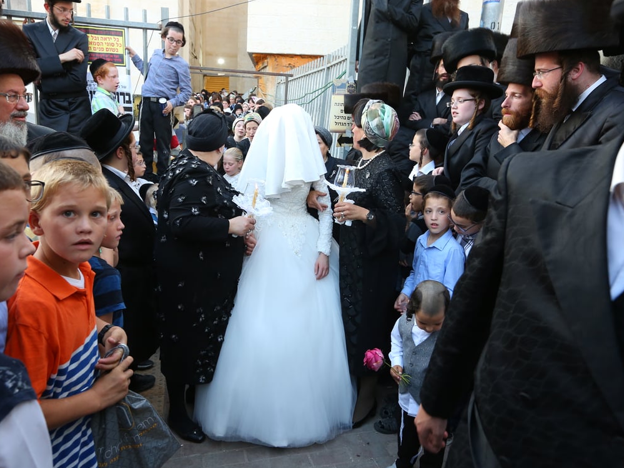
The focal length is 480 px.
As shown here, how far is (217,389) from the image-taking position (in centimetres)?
335

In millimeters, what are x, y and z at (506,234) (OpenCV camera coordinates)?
(548, 2, 1396)

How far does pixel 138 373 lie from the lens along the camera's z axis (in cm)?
414

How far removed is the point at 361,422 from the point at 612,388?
2.82 metres

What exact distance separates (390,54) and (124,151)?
12.1 ft

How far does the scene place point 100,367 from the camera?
1.81 metres

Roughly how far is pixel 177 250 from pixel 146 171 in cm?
478

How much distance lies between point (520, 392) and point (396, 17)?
526 cm

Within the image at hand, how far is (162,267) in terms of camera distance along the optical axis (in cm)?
328

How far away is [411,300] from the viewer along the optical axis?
2986 millimetres

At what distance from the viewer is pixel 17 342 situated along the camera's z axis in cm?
150

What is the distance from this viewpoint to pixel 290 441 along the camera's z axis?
3253mm

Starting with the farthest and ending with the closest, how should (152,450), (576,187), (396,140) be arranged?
(396,140), (152,450), (576,187)

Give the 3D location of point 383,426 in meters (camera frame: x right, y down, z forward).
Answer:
(0.52, 1.41, 3.57)

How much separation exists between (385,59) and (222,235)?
12.0 feet

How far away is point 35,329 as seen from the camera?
4.97 ft

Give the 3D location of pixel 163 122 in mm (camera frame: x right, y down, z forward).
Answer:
(-2501, -1888, 8075)

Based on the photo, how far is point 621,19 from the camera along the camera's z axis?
1.11 metres

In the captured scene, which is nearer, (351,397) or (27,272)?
(27,272)

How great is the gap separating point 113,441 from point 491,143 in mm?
2914

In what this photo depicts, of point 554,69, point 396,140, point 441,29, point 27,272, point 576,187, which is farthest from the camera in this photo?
point 441,29

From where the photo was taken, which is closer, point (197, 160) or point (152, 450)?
point (152, 450)

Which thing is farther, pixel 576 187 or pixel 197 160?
pixel 197 160
